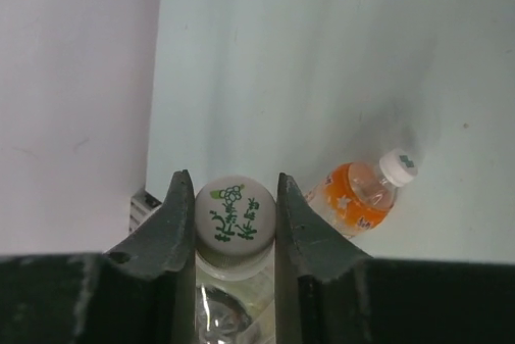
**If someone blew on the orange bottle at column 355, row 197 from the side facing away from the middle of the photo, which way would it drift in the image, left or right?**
left

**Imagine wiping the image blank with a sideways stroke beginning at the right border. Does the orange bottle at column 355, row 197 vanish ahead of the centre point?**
yes

